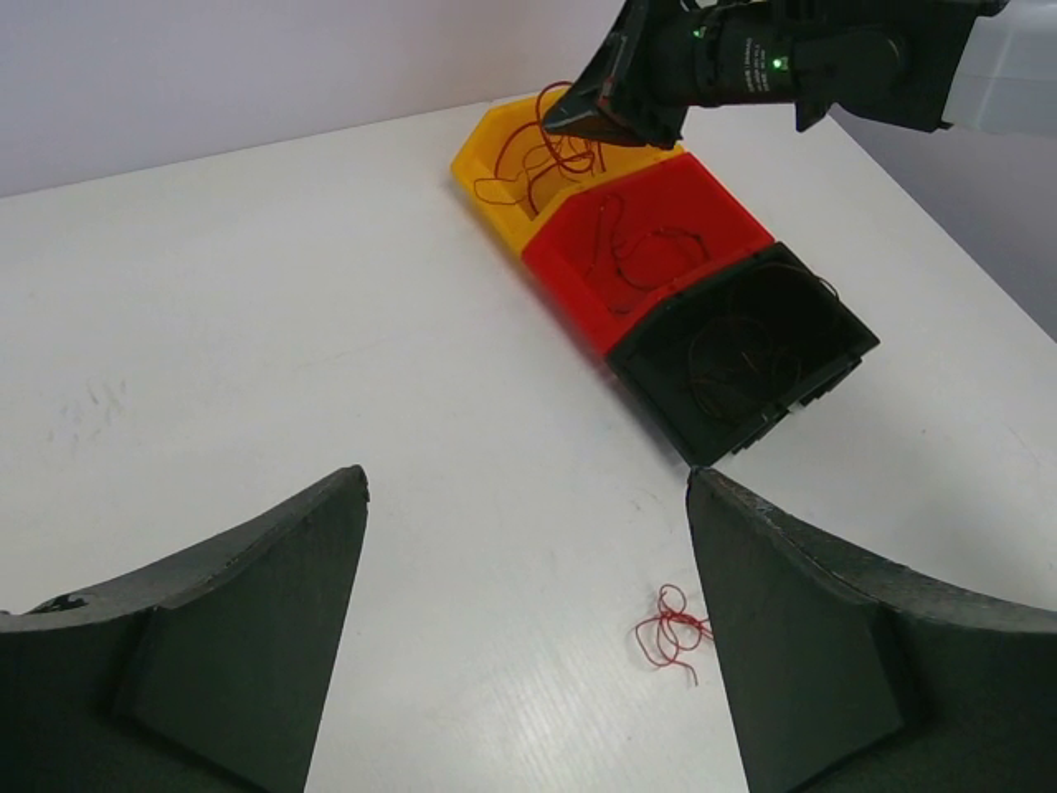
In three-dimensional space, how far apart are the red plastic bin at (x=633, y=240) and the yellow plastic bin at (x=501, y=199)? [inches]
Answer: 5.2 inches.
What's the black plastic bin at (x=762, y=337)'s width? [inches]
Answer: 4.7 inches.
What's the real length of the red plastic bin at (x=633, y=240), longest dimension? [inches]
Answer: 7.3 inches.
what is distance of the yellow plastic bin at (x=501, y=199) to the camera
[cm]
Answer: 57.4 centimeters.
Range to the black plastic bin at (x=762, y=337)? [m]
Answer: 0.587 meters.
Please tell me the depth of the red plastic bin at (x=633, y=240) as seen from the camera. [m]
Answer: 0.612 meters.
